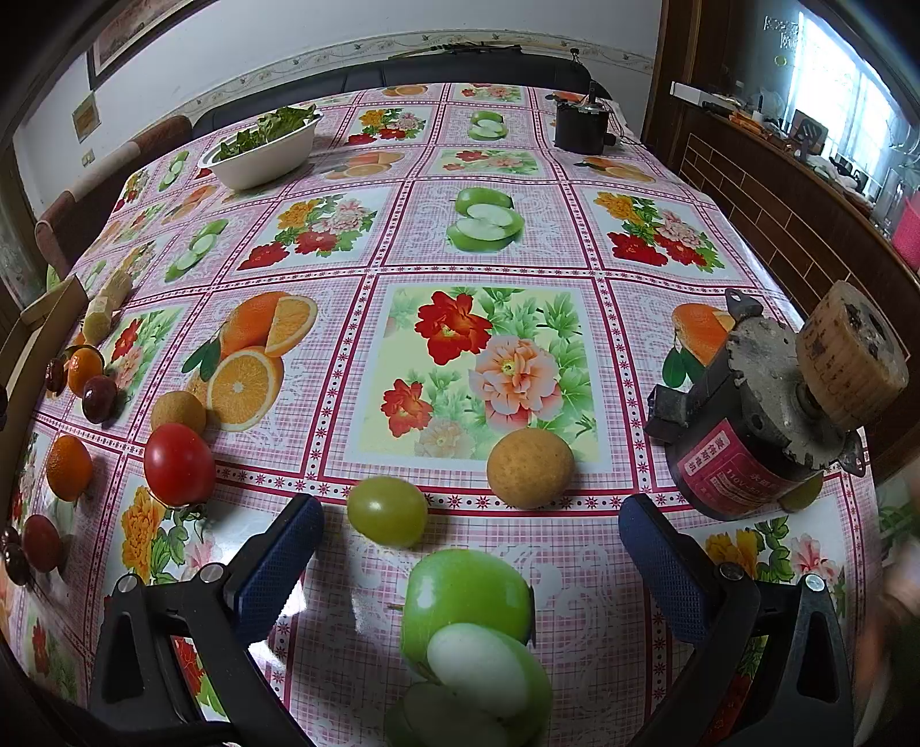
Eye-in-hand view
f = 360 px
From the viewpoint of this photo, the counter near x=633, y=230 is 203 mm away.
Width-wise, the tan round fruit comes in at 26 mm.
Looking through the camera, the green grape is about 95 mm away.
Between the green grape near x=388, y=510 and the red tomato near x=179, y=464, the distance is 79 mm.
